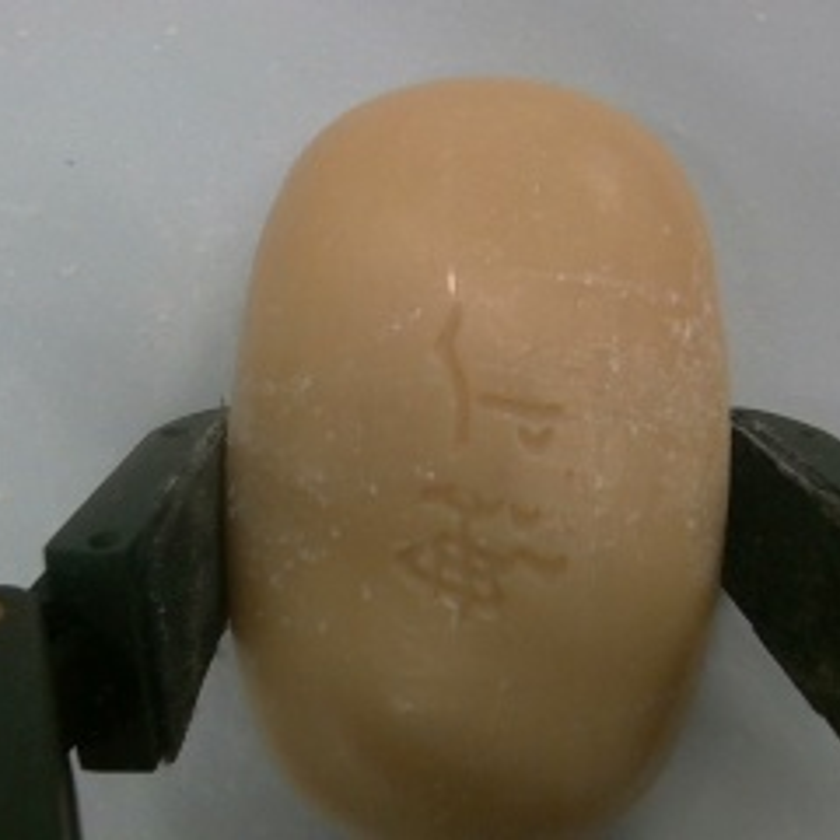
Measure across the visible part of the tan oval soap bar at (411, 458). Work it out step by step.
Physical size ~ 5.3 cm
Endpoints: (229, 458), (726, 458)
Size in pixels = 726 - 229 = 497 px
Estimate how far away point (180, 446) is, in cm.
8.2
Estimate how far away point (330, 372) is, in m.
0.075
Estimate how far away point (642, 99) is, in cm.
10.5
